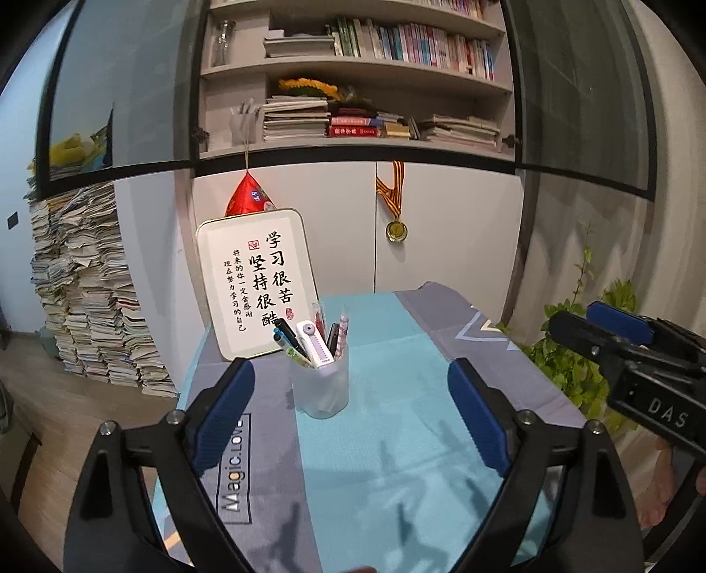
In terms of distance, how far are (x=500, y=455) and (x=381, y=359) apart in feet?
1.249

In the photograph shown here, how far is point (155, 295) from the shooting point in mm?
671

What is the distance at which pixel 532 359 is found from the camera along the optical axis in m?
0.546

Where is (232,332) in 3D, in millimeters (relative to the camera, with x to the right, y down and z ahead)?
(-204, 74, 416)

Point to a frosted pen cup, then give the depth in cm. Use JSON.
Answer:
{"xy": [321, 385], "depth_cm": 29.6}

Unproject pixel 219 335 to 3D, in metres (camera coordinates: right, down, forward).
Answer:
(-0.225, 0.080, 0.407)

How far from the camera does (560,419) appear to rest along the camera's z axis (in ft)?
0.895

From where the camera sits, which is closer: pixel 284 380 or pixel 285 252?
pixel 284 380

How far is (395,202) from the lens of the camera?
72.7 centimetres

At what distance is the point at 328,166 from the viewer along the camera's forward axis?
0.670m

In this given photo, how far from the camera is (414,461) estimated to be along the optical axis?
0.261m

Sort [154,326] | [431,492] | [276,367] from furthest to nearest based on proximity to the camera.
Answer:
[154,326] → [276,367] → [431,492]

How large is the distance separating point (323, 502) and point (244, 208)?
59.9cm

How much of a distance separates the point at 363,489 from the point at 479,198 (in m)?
0.832

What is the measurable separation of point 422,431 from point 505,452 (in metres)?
0.278

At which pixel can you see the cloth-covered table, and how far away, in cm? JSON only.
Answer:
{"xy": [397, 344], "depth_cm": 47.0}

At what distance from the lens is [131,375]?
0.876 metres

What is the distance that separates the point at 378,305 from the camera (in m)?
0.600

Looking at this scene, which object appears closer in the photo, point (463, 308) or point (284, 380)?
point (284, 380)
